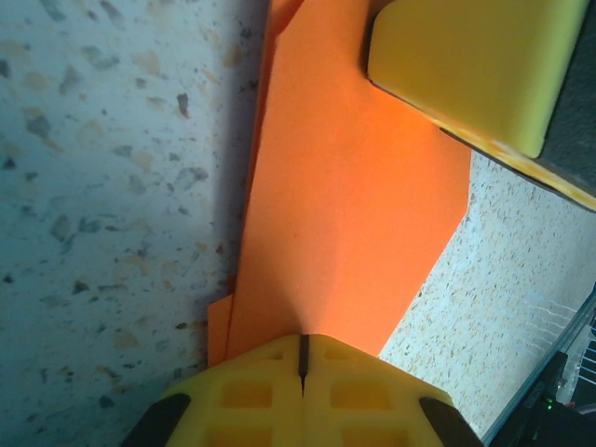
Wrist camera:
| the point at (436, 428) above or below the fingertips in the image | below |
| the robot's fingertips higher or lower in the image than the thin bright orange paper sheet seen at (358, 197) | lower |
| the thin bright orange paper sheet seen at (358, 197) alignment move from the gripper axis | 1.4 cm right; 3.7 cm up |
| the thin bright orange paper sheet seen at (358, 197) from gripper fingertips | 4.3 cm |
